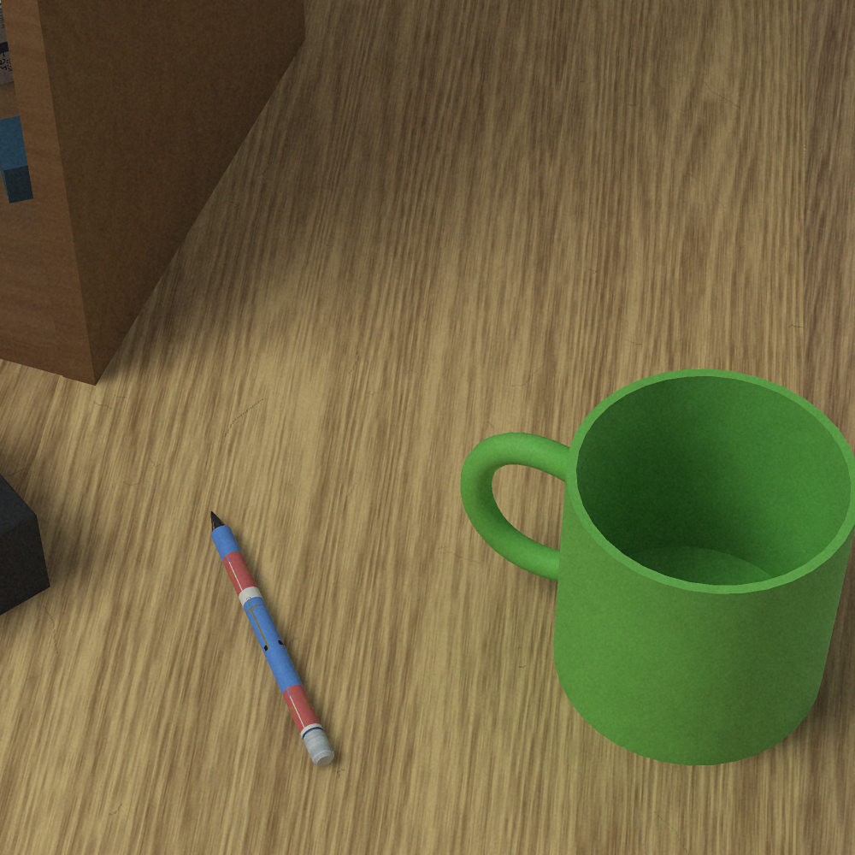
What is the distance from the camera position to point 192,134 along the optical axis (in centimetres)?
86.5

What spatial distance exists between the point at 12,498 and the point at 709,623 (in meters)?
0.227

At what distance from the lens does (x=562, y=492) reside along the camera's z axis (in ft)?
2.639

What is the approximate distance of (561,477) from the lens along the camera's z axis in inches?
28.22

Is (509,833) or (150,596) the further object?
(150,596)

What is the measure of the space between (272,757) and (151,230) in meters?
0.214

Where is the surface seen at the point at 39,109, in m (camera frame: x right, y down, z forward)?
(-0.121, -0.099, 0.743)

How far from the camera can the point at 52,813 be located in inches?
28.35

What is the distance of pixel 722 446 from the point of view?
74.5 centimetres

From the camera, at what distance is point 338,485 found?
2.645ft

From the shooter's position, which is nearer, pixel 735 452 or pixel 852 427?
pixel 735 452

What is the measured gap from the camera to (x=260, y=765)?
2.400 ft

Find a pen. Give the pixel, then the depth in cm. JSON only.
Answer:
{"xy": [271, 644], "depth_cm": 75.4}

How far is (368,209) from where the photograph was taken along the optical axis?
2.940 ft

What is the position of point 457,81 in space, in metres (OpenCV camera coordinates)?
(0.012, -0.138, 0.945)

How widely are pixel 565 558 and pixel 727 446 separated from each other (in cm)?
7.0

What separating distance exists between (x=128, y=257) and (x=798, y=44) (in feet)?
0.985

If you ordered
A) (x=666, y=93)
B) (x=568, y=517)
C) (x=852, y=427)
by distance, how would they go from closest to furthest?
(x=568, y=517)
(x=852, y=427)
(x=666, y=93)
